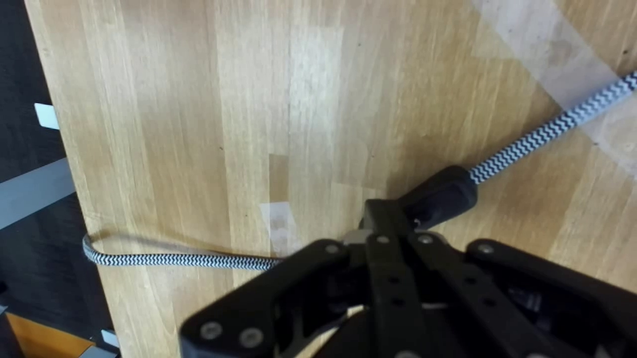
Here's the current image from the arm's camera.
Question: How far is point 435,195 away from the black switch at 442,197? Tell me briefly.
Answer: They're about 0.3 centimetres apart.

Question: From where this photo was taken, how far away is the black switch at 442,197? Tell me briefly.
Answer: It's 15.8 centimetres away.

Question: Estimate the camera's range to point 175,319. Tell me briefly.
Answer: Estimated at 26.7 centimetres.

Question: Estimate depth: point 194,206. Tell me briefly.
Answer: Looks like 21.5 centimetres.

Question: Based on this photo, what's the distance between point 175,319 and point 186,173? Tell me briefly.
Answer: Estimated: 12.4 centimetres.

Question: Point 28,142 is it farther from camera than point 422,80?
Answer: Yes.

